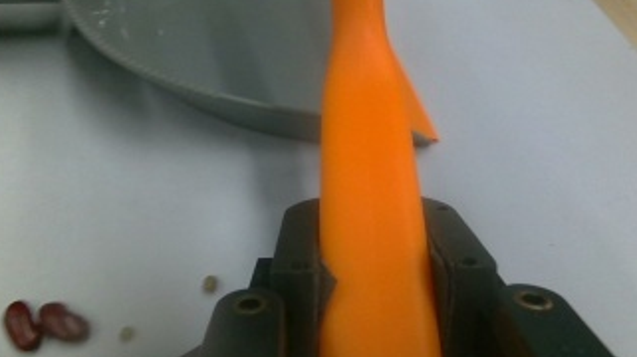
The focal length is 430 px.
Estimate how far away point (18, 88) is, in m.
0.178
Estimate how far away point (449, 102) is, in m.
0.217
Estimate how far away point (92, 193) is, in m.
0.157
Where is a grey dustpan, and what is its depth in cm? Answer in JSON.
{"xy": [209, 54], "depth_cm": 20.5}
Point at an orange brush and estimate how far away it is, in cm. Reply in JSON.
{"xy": [376, 171], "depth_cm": 8.5}
